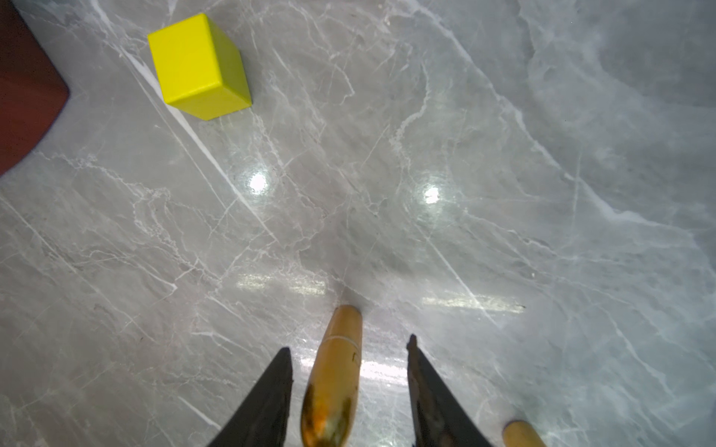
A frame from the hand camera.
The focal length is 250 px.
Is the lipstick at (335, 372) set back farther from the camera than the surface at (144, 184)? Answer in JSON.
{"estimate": false}
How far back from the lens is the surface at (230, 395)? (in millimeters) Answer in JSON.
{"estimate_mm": 154}
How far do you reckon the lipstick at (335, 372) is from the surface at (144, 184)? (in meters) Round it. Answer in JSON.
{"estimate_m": 0.15}
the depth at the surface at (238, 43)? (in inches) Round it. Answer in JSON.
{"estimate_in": 5}
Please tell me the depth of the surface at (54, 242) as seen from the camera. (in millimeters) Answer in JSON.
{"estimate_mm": 158}
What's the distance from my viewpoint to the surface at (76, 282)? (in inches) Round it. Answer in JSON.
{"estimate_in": 6}
